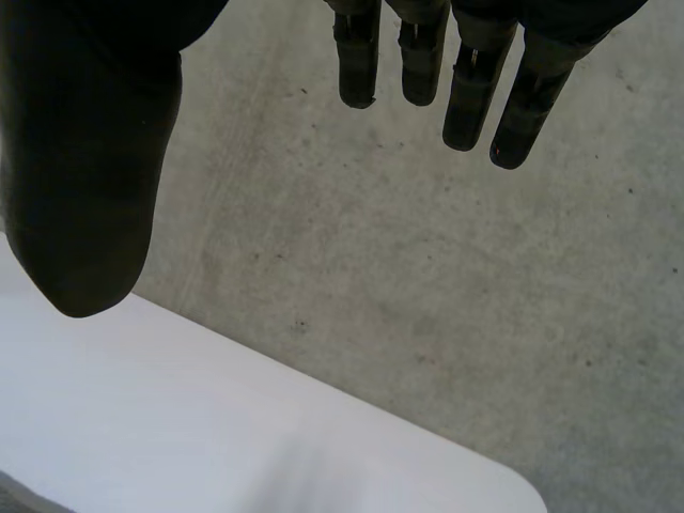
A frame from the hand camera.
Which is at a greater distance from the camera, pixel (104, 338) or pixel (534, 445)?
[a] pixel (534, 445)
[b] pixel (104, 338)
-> a
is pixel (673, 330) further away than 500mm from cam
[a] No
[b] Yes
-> b
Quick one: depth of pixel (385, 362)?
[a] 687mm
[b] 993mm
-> a
